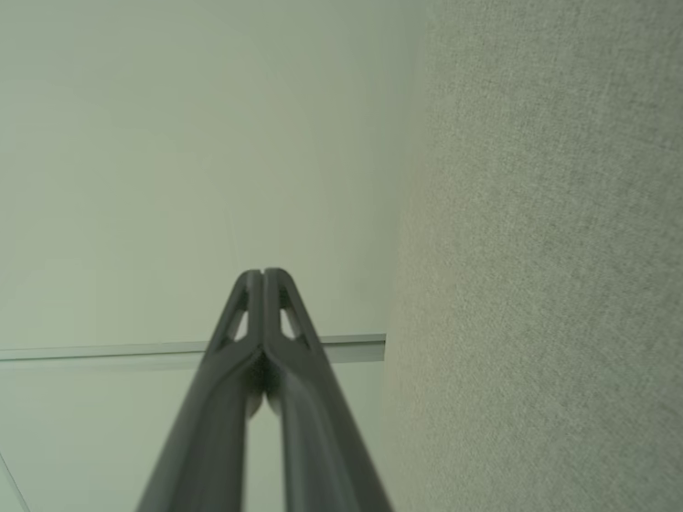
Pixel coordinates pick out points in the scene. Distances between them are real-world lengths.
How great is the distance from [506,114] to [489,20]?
0.160 feet

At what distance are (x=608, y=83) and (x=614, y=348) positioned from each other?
0.088 m

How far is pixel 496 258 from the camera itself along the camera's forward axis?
0.761 ft

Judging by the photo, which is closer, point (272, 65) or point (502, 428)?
point (502, 428)

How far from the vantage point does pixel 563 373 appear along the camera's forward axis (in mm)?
195

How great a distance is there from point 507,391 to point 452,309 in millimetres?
58

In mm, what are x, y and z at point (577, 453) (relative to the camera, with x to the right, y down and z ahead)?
(88, 75, 191)

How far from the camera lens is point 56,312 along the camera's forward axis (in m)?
0.509

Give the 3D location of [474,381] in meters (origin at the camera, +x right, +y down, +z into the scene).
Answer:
(0.068, 0.066, 0.255)

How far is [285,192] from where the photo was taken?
1.540 feet

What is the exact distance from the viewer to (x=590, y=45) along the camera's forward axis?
17.0 centimetres

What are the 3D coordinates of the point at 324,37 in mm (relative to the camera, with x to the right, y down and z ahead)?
(-16, -208, 430)

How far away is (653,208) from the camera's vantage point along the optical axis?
0.505 feet

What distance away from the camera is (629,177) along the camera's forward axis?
160mm

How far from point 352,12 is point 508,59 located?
0.871 feet

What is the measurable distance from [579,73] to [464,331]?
137 millimetres

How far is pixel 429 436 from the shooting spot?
31.6 centimetres

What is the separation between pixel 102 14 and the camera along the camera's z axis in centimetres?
34.9

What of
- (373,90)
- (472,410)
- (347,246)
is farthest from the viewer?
(347,246)

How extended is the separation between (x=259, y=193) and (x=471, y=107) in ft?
0.848

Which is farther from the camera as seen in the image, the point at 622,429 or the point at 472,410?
the point at 472,410

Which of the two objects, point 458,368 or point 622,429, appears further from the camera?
point 458,368

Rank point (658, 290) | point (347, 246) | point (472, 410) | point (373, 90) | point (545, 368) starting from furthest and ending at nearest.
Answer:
point (347, 246) → point (373, 90) → point (472, 410) → point (545, 368) → point (658, 290)
